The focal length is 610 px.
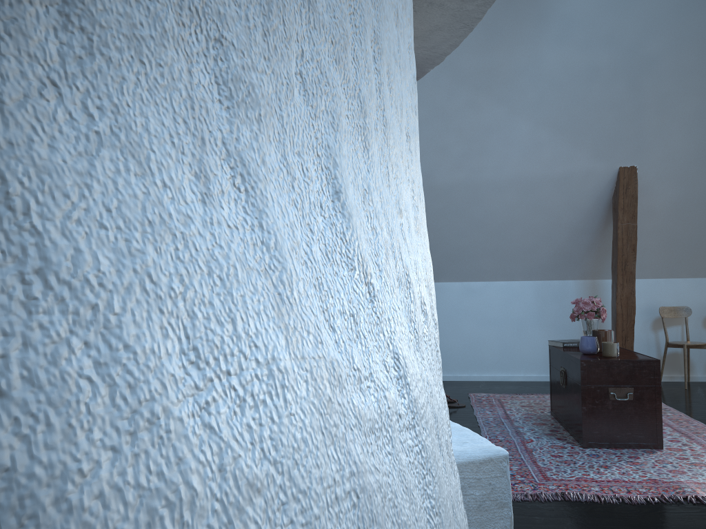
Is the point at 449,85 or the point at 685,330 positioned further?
the point at 685,330

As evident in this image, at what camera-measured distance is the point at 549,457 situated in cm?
321

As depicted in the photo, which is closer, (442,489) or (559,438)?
(442,489)

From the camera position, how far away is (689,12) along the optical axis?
4234mm

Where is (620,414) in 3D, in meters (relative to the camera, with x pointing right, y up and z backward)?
(1.47, -0.83, -3.37)

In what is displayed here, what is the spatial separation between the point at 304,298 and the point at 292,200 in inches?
1.8

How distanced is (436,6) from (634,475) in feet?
8.67

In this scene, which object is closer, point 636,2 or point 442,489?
point 442,489

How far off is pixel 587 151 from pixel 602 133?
179 millimetres

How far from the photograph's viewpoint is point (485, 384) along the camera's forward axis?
5.63m

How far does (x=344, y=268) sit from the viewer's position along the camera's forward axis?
0.94 feet

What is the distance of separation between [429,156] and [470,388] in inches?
81.9

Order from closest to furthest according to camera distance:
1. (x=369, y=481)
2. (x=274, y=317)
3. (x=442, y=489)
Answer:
(x=274, y=317), (x=369, y=481), (x=442, y=489)

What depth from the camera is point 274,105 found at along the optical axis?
10.0 inches

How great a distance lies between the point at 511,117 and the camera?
482cm

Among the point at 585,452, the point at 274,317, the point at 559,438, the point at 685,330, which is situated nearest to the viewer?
the point at 274,317

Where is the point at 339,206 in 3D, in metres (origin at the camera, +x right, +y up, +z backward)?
(-0.01, 0.03, -0.30)

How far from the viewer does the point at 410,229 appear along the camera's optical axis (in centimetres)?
46

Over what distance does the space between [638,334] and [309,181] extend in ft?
20.0

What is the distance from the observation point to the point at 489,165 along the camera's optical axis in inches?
201

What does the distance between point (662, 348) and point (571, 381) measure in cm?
256

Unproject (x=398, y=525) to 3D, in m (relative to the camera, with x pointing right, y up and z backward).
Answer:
(0.02, -0.11, -0.25)

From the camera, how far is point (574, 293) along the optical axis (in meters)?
5.78
